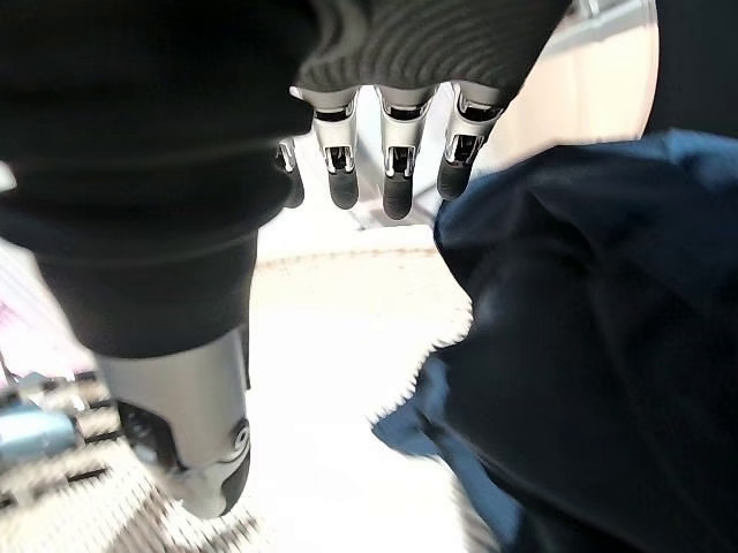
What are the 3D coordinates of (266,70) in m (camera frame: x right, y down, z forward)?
(-0.012, -0.031, 0.050)

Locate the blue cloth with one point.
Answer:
[578, 345]

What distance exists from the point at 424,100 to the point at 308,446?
19.9 centimetres

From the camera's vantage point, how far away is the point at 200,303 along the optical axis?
6.4cm

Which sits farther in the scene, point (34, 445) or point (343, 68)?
point (34, 445)

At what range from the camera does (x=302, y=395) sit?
26.4cm

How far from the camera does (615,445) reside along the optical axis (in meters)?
0.11

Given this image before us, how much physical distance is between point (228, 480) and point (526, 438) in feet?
0.32

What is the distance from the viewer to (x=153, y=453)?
0.262ft

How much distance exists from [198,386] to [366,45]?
0.238 ft

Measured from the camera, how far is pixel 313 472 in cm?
21.3

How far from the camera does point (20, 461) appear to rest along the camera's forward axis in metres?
0.15

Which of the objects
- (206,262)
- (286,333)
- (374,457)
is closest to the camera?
(206,262)

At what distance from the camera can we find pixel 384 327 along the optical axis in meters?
0.27

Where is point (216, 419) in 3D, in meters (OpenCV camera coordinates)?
(-0.030, 0.028, 0.081)

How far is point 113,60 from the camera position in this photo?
1.56 inches

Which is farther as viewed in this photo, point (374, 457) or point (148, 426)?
point (374, 457)

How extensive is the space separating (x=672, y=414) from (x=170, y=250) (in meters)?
0.14
